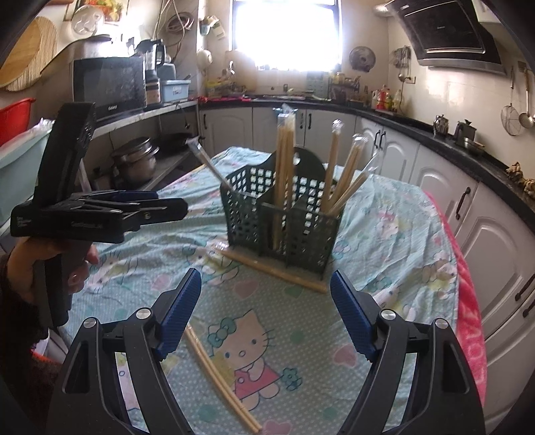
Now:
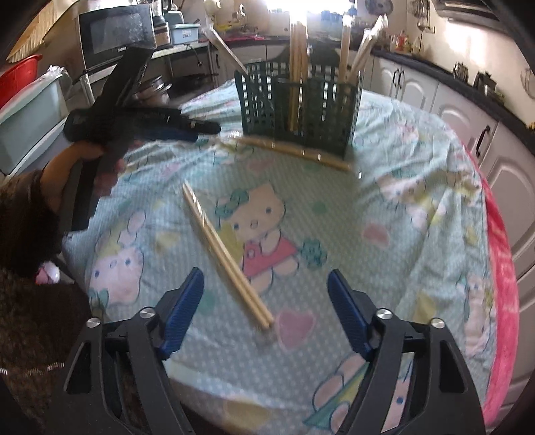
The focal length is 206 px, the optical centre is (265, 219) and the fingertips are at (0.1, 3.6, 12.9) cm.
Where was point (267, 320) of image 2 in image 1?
[256, 427]
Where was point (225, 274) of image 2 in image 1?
[221, 394]
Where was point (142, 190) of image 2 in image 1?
[137, 301]
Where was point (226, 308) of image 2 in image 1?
[225, 419]
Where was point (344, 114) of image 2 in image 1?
[325, 242]
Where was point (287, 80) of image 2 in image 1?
[272, 205]
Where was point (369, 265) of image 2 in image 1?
[337, 383]
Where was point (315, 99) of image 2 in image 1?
[297, 226]
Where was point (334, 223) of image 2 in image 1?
[310, 351]
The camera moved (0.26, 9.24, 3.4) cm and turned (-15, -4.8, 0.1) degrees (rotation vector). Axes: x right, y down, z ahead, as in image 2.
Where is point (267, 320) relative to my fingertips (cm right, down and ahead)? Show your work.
Match in image 1: (256, 427)
Lens distortion: too large to triangulate
Depth ≈ 13.4 cm
Right of the camera ≈ 0.1 cm
Down from the camera ≈ 7.2 cm
Offset = (right, down, depth) − fingertips = (0.1, 7.2, 13.4) − (0.1, 3.6, 12.9) = (0.0, 3.6, 0.5) cm
Would the fingertips close on that exact spot? no
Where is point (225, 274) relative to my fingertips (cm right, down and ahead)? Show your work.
Match in image 1: (221, 394)
Lens distortion: too large to triangulate
Depth ≈ 16.4 cm
Right of the camera ≈ -3.3 cm
Down from the camera ≈ 4.6 cm
Offset = (right, down, depth) − fingertips = (-3.3, 4.6, 16.4) − (0.1, 3.6, 12.9) = (-3.4, 1.0, 3.5) cm
Would the fingertips close on that exact spot? no
